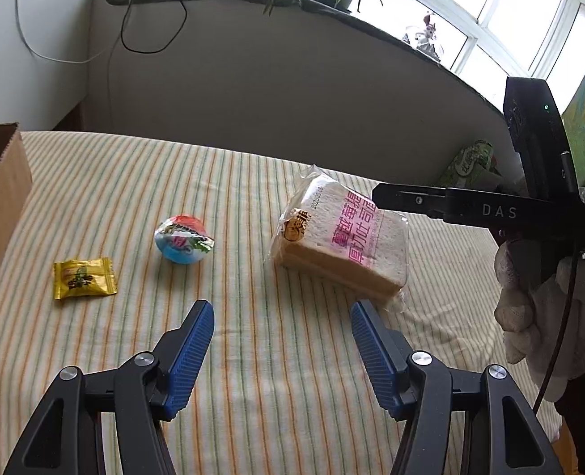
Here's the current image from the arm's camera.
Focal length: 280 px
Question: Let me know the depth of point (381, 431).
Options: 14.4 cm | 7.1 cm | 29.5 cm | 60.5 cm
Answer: 14.4 cm

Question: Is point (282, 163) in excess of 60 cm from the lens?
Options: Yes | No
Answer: No

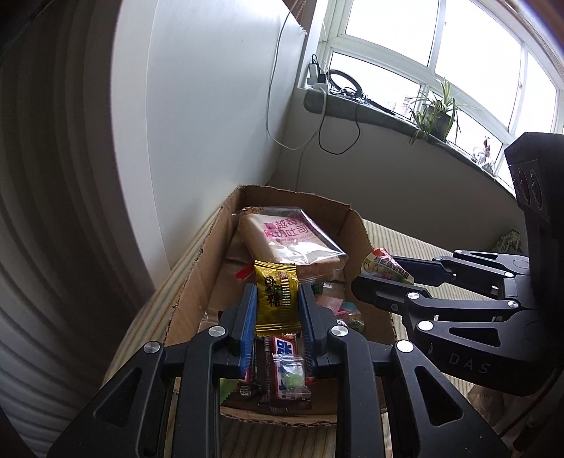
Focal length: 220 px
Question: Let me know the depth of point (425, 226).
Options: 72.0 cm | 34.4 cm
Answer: 72.0 cm

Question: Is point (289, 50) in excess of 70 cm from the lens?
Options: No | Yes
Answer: No

